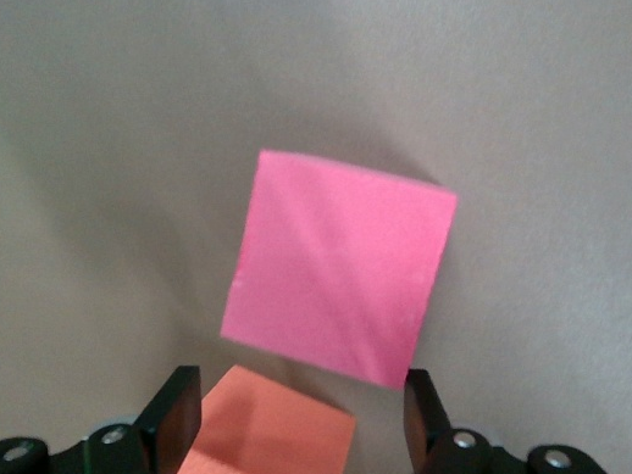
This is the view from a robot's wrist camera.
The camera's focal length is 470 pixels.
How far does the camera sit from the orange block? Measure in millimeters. 178
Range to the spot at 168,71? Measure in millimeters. 204
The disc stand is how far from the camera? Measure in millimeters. no disc stand visible
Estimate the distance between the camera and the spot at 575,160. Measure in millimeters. 175
